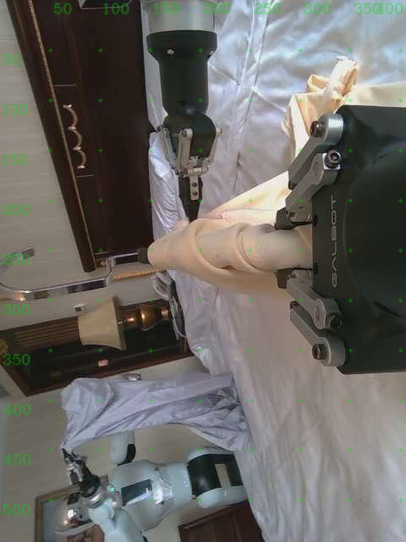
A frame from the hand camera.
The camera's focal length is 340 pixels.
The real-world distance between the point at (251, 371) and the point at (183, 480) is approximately 93 centimeters.
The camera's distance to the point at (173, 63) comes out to 32 centimeters.
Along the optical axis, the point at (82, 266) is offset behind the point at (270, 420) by 146 centimeters.
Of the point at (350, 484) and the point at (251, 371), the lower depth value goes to the point at (350, 484).
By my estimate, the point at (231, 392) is 125 centimeters from the camera.
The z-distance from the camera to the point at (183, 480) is 164 centimeters.
